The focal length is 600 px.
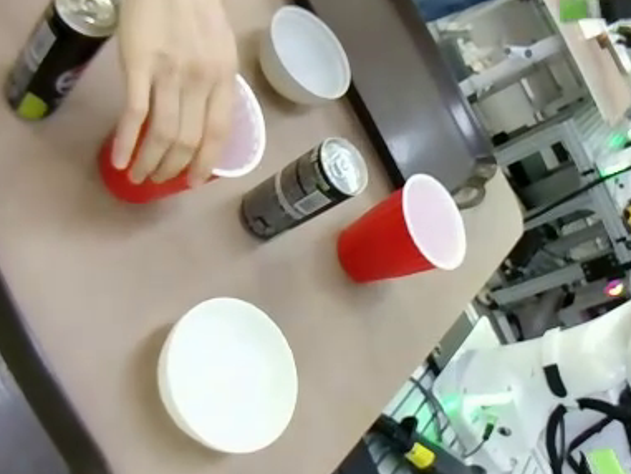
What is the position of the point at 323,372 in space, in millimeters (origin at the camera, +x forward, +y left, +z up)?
(551, -6, -126)

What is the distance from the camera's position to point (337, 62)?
66.4cm

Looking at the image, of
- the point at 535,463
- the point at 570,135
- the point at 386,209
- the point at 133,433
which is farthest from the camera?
the point at 570,135

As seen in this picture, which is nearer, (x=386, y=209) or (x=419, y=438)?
(x=386, y=209)

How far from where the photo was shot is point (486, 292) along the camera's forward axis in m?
2.584

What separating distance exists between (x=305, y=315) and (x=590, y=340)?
0.462 meters

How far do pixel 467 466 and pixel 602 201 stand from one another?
1.497 m

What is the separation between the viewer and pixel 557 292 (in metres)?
2.629

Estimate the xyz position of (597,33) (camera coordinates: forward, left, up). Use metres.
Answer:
(2.093, -1.089, 0.814)

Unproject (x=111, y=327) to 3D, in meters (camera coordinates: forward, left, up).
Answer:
(0.419, 0.150, -0.064)

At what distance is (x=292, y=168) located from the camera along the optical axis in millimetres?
494

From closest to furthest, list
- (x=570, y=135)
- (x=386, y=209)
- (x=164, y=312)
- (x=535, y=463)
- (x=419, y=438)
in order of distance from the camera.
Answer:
1. (x=164, y=312)
2. (x=386, y=209)
3. (x=419, y=438)
4. (x=535, y=463)
5. (x=570, y=135)

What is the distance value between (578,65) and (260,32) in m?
1.491

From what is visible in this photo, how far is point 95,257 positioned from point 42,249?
43 mm

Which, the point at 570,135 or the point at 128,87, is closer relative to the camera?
the point at 128,87

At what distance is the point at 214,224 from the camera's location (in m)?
0.520

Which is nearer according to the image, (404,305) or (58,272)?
(58,272)

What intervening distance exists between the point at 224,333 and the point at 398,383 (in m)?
0.257

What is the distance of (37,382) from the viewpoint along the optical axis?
13.84 inches

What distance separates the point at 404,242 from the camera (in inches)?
21.57

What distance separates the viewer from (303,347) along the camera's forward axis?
21.52 inches

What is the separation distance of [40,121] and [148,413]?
0.234 m

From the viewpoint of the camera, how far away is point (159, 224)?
0.479 meters
